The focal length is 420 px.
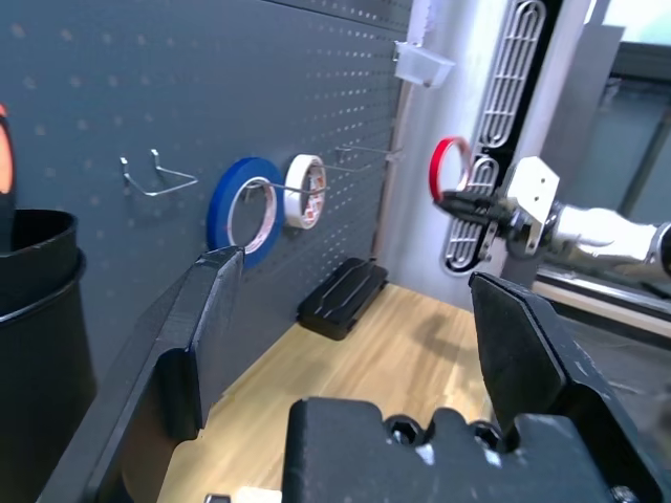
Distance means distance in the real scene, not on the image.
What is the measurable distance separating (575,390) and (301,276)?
530 mm

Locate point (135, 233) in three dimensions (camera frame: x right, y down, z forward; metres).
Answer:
(-0.148, -0.016, 0.312)

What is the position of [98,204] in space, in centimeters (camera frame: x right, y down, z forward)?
(-15.9, -3.4, 28.0)

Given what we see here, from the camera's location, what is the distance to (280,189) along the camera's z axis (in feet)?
1.487

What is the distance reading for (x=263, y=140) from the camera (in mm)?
427

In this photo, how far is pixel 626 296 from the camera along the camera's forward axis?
1.767 m

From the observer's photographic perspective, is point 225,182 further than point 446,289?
No

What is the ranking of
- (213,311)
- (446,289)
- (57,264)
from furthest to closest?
(446,289) → (57,264) → (213,311)

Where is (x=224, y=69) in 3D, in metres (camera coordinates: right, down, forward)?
(-0.093, -0.161, 0.358)

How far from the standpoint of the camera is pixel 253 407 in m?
0.492

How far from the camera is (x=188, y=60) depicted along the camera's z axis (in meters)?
0.321

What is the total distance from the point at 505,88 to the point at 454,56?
0.123m

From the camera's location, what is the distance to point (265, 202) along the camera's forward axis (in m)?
0.448

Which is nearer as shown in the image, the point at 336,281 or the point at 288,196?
the point at 288,196

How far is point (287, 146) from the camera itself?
46.8 cm

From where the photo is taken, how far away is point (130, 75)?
282 mm

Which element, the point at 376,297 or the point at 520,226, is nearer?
the point at 520,226

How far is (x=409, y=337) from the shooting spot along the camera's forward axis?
61.1 cm

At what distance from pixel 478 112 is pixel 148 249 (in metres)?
0.736

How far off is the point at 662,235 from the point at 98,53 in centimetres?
53.3

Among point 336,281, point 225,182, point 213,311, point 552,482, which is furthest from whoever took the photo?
point 336,281

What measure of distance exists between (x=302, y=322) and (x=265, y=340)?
80 mm

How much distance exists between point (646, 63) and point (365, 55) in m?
1.464
